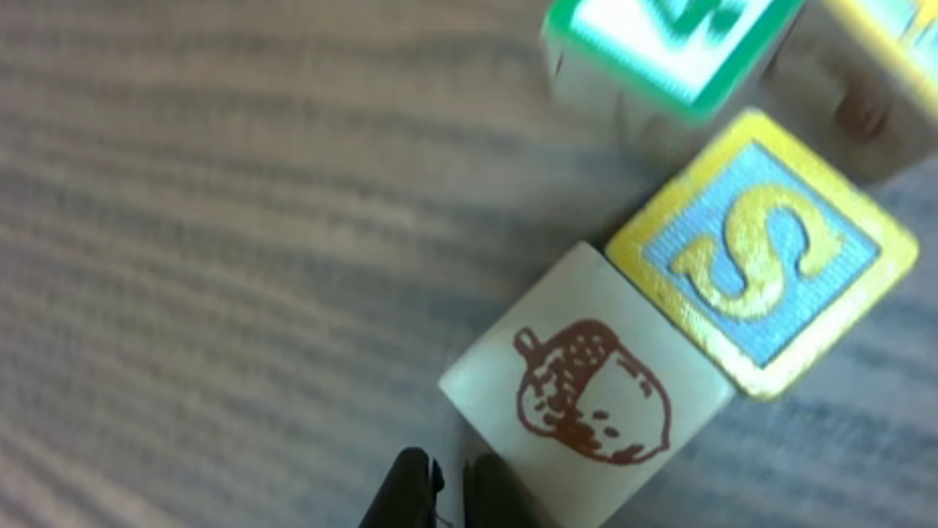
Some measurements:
Prompt: Reading the picture upward from its lower edge, which comes last, the blue-faced cube seen at (763, 249) or the white picture cube seen at (583, 387)?
Response: The blue-faced cube

Prompt: Putting the white picture cube seen at (583, 387) and the blue-faced cube seen at (763, 249) in a lunchbox without changing their sideways order in the image, on which side does the white picture cube seen at (583, 387) end up: left or right?
Response: Left

Prompt: If you packed items into a bag while scanning the picture left to right, would the white picture cube seen at (583, 387) go in after the blue-faced cube seen at (763, 249)?
Response: No

